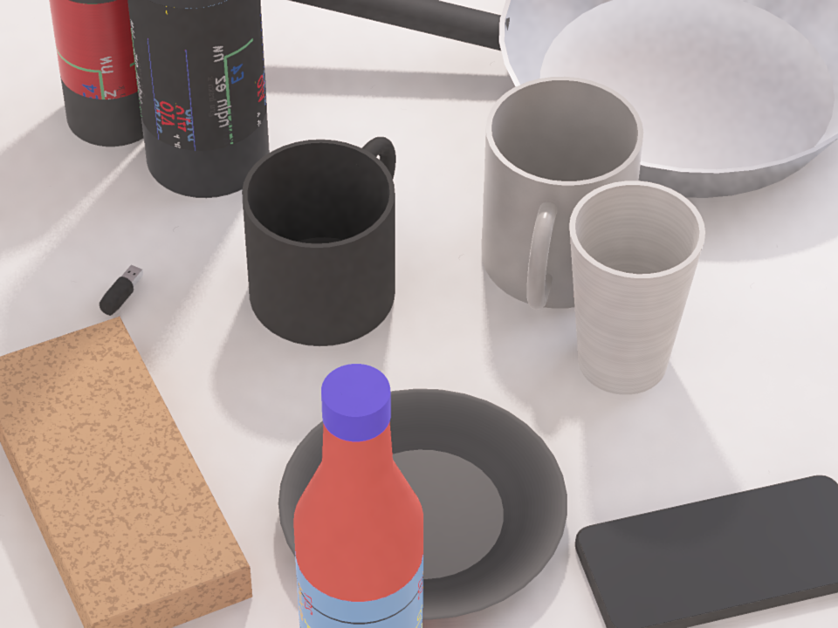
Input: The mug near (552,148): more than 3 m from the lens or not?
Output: No.
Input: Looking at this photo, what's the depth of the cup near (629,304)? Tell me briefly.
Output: Its depth is about 1.23 m.
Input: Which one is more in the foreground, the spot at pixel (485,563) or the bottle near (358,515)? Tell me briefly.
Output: The bottle near (358,515) is closest.
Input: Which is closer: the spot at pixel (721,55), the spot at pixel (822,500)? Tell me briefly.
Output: The spot at pixel (822,500), I think.
